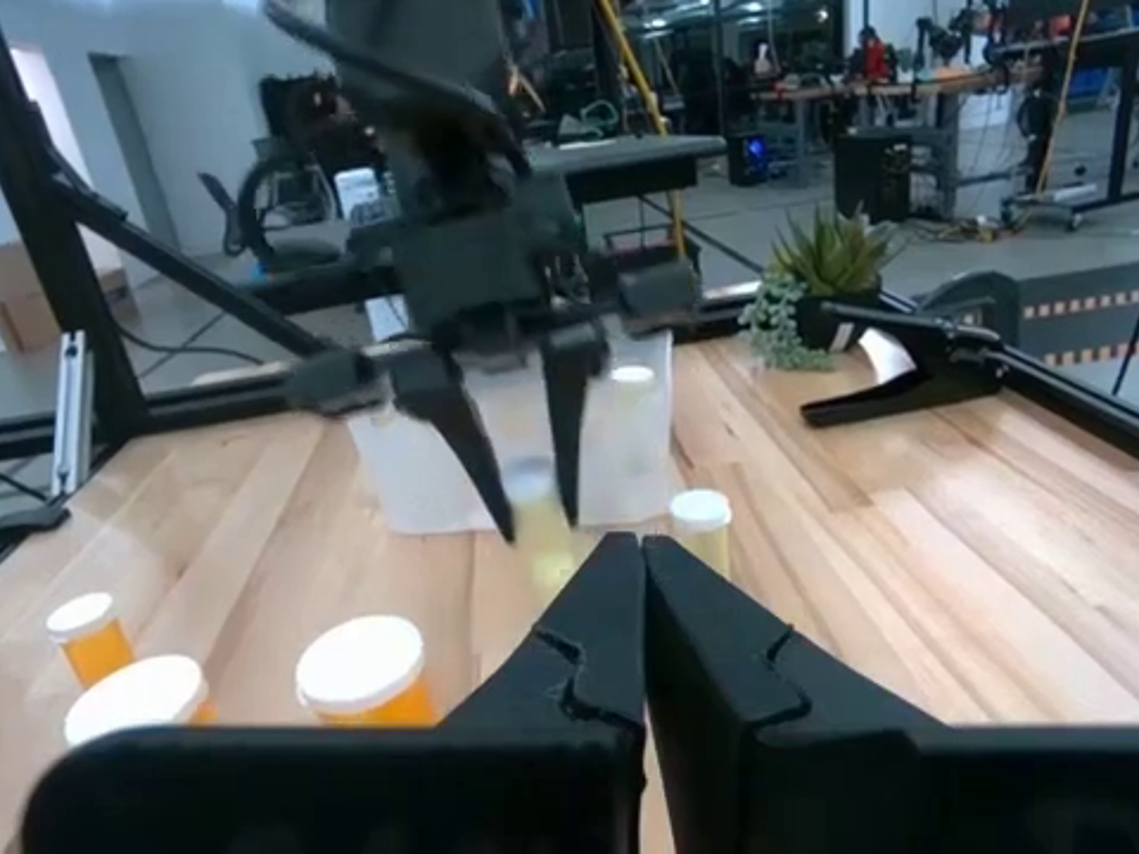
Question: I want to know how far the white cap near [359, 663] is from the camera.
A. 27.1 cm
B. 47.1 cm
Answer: A

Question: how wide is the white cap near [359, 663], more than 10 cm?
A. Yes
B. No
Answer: B

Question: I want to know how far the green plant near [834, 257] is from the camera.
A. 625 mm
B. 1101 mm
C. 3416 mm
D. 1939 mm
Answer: A

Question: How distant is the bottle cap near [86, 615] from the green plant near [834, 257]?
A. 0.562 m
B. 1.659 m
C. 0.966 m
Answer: A

